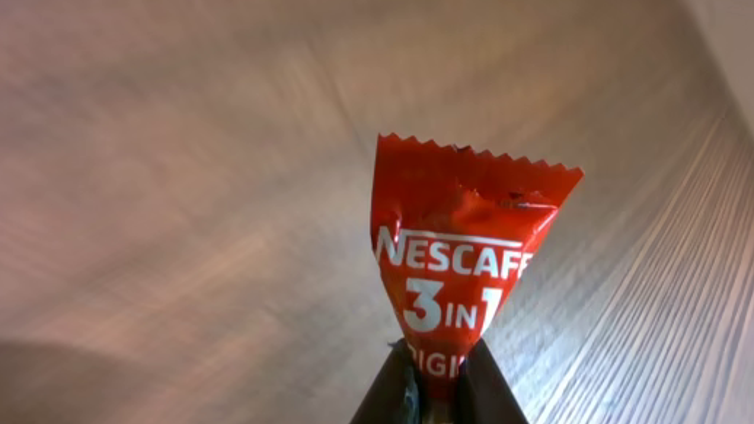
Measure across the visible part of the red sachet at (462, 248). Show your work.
Actual span ~ 4.6 cm
Opposite edges: (434, 399), (481, 151)
Apparent span = sqrt((481 - 434)**2 + (399 - 151)**2) = 252 px
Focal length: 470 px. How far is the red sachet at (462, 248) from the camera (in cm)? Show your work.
Depth = focal length * actual span / apparent span = 470 * 4.6 / 252 = 8.6 cm
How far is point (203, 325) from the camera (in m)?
0.163
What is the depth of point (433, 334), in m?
0.084
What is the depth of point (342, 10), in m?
0.235
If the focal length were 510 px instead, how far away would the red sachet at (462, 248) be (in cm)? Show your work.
Depth = focal length * actual span / apparent span = 510 * 4.6 / 252 = 9.3 cm
